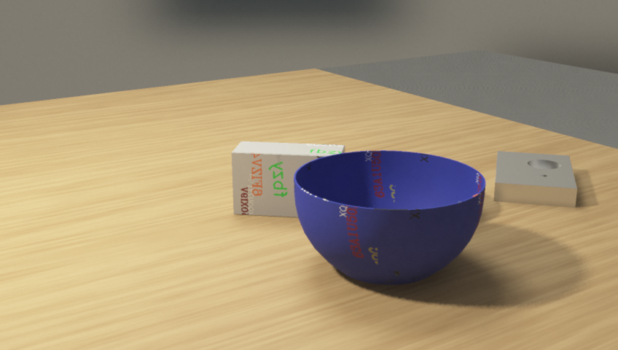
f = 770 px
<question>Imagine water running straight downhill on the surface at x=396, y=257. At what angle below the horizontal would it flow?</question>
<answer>69 deg</answer>
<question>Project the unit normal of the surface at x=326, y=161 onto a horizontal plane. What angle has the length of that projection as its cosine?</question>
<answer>1 deg</answer>
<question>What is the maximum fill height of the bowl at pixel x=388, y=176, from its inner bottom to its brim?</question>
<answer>7.1 cm</answer>
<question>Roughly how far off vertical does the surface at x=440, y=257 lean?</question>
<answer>28 deg</answer>
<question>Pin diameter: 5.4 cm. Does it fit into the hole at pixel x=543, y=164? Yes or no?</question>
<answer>No</answer>
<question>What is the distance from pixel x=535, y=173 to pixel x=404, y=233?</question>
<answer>29.9 cm</answer>
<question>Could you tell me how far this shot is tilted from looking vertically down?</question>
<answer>72 deg</answer>
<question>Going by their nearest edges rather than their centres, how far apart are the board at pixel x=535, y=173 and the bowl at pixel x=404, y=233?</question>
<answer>12.1 cm</answer>
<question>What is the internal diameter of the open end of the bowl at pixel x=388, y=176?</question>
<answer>14.6 cm</answer>
